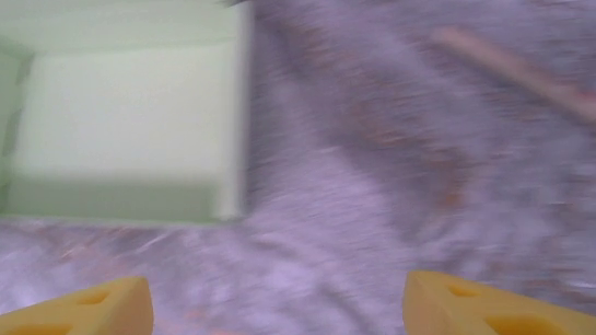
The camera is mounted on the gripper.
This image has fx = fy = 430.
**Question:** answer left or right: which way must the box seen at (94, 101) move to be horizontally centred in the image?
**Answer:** right

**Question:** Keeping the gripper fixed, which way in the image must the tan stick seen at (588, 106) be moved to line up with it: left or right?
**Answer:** left

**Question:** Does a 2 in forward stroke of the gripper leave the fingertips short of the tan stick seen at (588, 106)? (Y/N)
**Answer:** Y

